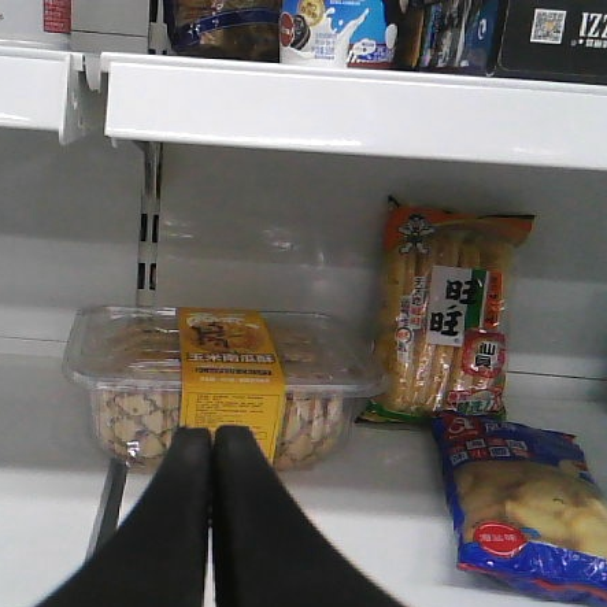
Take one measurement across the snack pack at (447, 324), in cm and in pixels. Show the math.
Real size: about 17.7 cm
Edge pixels: (438, 410), (459, 214)
Apparent size = sqrt((459 - 438)^2 + (410 - 214)^2) = 197 px
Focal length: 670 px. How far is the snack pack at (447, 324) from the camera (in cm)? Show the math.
Distance from the camera = focal length * real size / apparent size = 670 * 17.7 / 197 = 60.2 cm
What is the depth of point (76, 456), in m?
0.54
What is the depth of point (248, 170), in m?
0.63
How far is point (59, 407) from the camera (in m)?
0.61
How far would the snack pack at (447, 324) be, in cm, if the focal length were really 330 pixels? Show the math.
Distance from the camera = focal length * real size / apparent size = 330 * 17.7 / 197 = 29.6 cm
